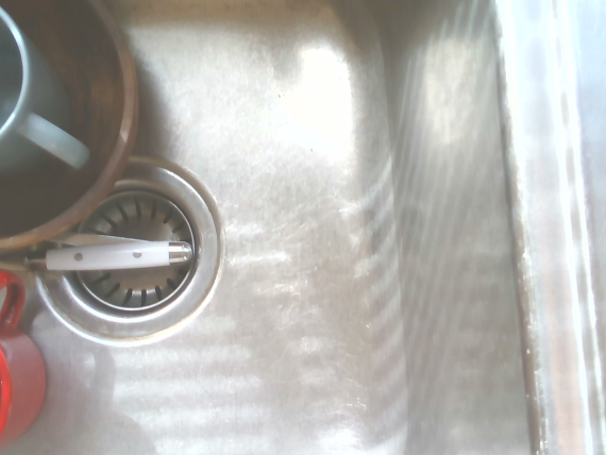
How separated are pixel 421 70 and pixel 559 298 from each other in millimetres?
153

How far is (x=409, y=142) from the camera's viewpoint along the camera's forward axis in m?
0.367

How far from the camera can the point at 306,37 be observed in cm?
41.4

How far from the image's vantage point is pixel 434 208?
32.8 centimetres

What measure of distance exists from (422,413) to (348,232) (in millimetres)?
119

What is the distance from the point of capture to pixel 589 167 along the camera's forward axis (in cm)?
20.9

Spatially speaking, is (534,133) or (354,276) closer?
(534,133)

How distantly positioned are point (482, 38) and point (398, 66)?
0.144 metres

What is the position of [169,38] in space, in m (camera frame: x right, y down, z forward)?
(-0.085, -0.120, 0.411)

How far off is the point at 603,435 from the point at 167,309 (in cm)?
26.6

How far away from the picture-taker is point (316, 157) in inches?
16.31

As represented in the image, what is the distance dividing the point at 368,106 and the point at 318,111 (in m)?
0.032

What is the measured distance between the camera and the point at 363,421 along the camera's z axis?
16.14 inches

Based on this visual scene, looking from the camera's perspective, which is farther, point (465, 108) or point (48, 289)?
point (48, 289)

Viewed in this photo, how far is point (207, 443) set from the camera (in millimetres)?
404

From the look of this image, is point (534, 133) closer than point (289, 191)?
Yes

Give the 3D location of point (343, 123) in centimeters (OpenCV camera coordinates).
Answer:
(2.6, -6.7, 41.5)

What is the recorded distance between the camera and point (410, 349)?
404 mm

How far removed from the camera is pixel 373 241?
414 millimetres

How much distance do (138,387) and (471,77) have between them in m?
0.276

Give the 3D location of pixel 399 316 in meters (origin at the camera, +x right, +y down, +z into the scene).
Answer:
(0.062, 0.057, 0.418)
